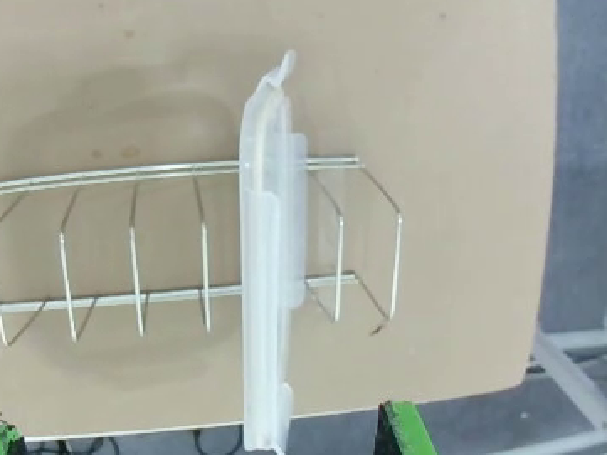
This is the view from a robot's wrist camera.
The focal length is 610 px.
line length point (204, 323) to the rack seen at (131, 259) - 73 millimetres
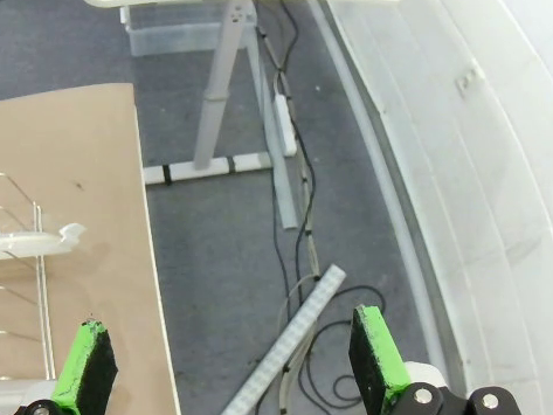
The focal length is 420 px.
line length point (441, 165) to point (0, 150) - 1278 millimetres
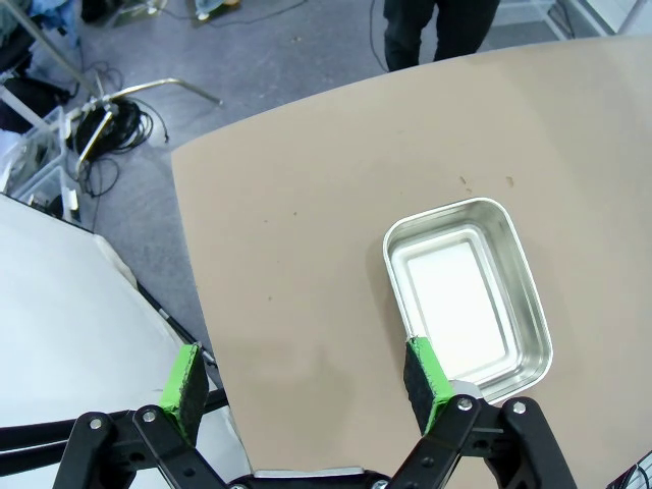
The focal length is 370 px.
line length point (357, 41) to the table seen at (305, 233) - 1663 millimetres
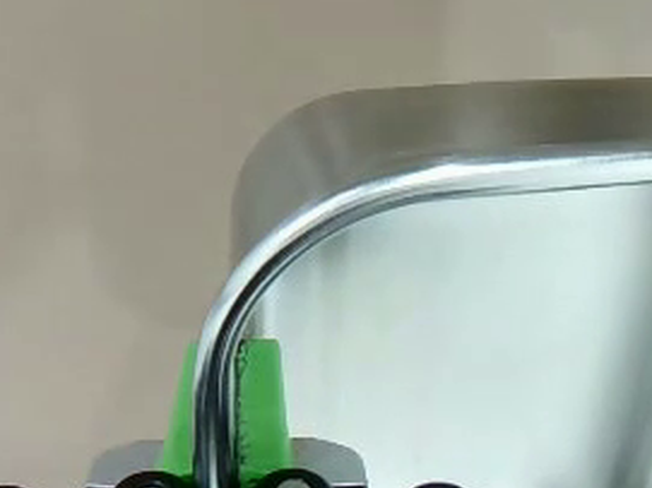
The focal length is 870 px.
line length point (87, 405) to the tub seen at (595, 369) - 264 millimetres
